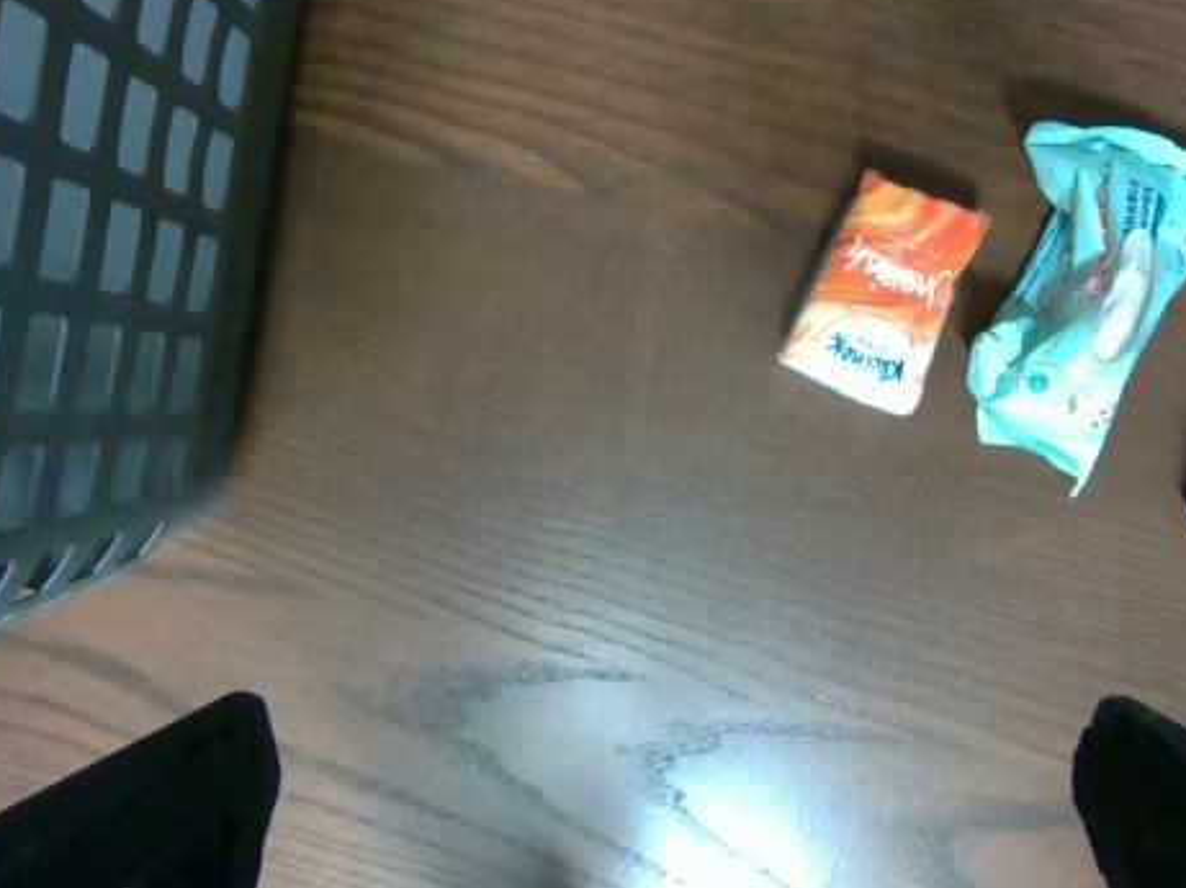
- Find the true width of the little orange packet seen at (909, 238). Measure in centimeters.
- Roughly 4.6 cm.
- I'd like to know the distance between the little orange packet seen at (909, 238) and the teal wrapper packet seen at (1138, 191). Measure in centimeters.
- Roughly 7.4 cm.
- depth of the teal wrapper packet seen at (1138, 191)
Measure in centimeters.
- Roughly 27.1 cm.
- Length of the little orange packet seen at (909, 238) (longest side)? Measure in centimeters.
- Roughly 7.2 cm.
